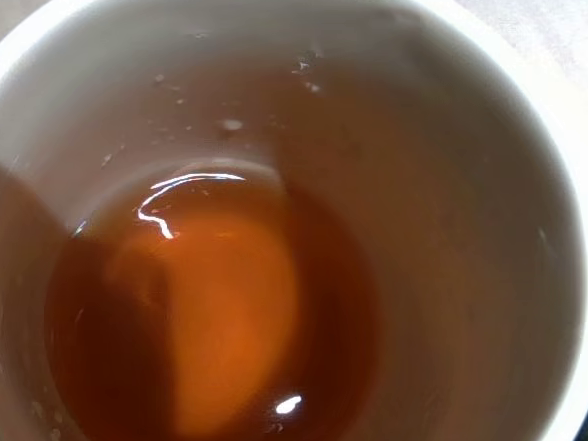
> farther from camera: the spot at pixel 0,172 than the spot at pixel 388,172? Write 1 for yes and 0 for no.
0
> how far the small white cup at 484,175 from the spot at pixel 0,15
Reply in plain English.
It's about 165 mm.
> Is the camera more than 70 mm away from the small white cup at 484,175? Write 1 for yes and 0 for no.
1
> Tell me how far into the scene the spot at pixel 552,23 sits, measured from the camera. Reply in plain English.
It's 239 mm away.
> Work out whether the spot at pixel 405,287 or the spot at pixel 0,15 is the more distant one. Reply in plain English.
Probably the spot at pixel 0,15.
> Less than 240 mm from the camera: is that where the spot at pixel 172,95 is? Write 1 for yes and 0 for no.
1
